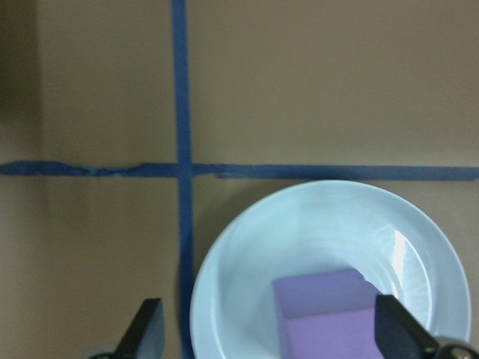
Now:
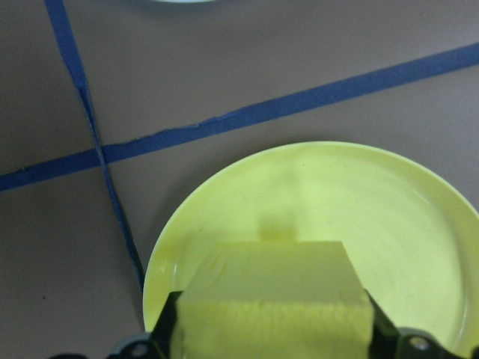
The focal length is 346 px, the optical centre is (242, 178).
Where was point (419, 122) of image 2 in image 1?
out of view
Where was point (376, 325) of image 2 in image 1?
on the gripper
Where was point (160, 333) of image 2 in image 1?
on the gripper
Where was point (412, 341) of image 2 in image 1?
on the gripper
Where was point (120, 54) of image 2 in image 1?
out of view
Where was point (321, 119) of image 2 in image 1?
out of view
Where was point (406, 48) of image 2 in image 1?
out of view
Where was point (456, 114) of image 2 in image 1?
out of view
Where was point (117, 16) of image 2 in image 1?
out of view
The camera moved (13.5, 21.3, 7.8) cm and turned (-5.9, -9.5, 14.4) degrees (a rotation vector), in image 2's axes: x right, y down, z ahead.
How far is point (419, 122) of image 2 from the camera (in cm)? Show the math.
In image 1: out of view, so can't triangulate
Depth by eye ≈ 19.0 cm
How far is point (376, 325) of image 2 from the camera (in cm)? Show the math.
In image 1: it moves with the camera, so can't triangulate
Depth by eye ≈ 13.7 cm
